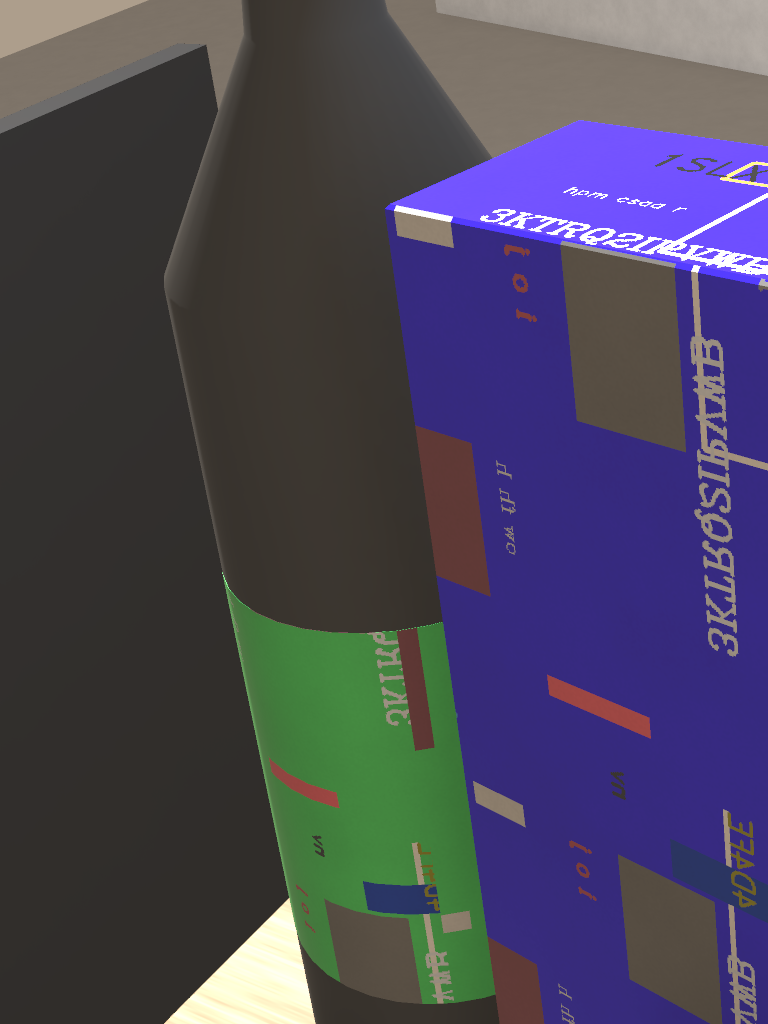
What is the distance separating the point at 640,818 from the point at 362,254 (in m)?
0.130

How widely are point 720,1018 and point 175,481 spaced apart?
0.654 metres

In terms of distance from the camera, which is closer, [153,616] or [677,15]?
[153,616]

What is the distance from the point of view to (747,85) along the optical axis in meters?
4.535

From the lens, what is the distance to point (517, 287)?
1.052 ft

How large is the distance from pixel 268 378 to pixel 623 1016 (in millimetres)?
160

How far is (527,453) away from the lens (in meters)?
0.338

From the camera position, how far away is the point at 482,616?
1.213ft

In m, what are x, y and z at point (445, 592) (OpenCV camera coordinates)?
(0.013, 0.017, 0.376)

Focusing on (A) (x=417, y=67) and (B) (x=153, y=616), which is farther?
(B) (x=153, y=616)

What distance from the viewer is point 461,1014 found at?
1.543 feet

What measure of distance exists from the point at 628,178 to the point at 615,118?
4240mm

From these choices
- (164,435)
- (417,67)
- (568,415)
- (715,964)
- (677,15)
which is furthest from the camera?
(677,15)

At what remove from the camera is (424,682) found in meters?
0.422

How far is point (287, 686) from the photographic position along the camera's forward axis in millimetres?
435

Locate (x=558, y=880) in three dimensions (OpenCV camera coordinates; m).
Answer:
(0.038, 0.080, 0.390)

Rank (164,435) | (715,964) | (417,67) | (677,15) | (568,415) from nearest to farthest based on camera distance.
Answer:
(568,415)
(715,964)
(417,67)
(164,435)
(677,15)

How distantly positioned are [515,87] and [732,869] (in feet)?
15.213

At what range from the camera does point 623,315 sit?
30.4 cm

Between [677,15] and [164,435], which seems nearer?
[164,435]

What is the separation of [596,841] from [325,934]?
0.411ft

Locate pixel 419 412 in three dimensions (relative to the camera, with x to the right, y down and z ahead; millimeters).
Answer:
(7, -20, 356)

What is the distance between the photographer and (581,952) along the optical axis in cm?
39.5
